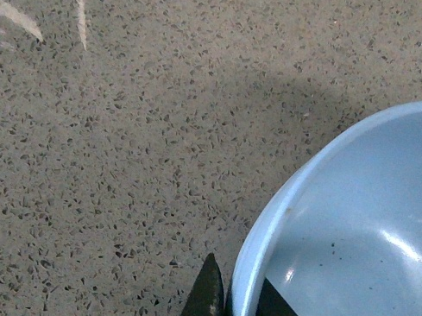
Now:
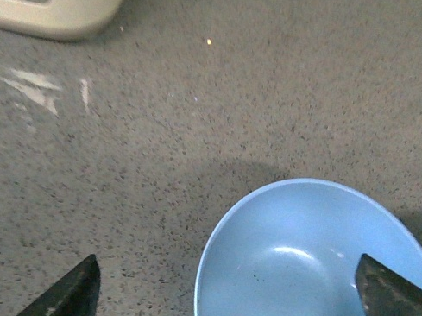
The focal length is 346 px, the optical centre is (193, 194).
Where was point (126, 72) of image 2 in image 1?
out of view
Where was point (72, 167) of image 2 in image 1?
[42, 89]
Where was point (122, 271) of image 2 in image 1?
[116, 250]
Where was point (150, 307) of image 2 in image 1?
[156, 305]
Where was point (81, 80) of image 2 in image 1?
out of view
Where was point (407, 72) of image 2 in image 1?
out of view
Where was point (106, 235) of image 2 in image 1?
[92, 194]
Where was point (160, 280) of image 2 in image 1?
[172, 264]
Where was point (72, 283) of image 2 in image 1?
on the gripper
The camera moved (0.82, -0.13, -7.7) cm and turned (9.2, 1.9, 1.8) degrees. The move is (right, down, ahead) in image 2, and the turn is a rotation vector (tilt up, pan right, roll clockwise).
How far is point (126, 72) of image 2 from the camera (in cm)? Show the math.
In image 1: out of view, so can't triangulate
Depth by eye ≈ 27.3 cm
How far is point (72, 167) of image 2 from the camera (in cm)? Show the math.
In image 1: (42, 89)
Lens distortion: small
Without the rotation = (42, 89) rotated by (-9.2, -1.9, -1.8) degrees = (31, 151)
Shift in x = 31 - 72 = -41 px
Pixels from centre = 31 - 193 = -162 px
Depth = (focal length × move right - pixels from centre × move ahead) / shift = (346 × 0.82 - (-162) × (-7.7)) / (-41) = (283.72 - 1247.4) / (-41) = -963.68 / (-41) = 23.5 cm
